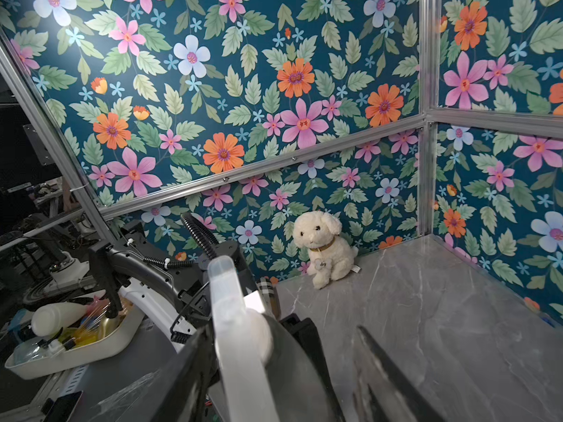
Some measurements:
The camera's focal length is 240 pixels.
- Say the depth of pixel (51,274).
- Maybe 109.0 cm.
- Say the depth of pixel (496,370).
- Maybe 49.6 cm.
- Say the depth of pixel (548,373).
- Maybe 47.4 cm.
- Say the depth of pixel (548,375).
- Maybe 47.3 cm.
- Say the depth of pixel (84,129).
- Maybe 59.2 cm.
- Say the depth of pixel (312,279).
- Maybe 81.3 cm.
